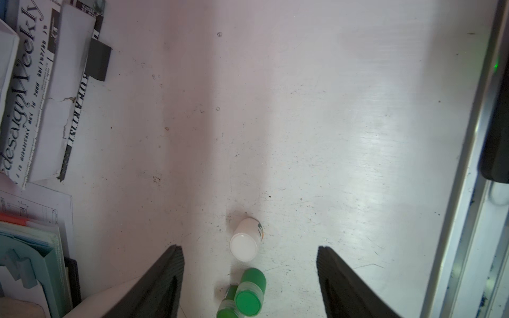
Along the approach vector, what's the offset from the TCP to the green paint can at pixel (x=250, y=294)? Use cm.
5.1
To aim the TCP right at the green paint can at pixel (x=250, y=294), is that up or down in the image?
down
Can you tell me the distance from the gripper's fingers to the white paint can at pixel (x=248, y=234)? Use cm.
10.0
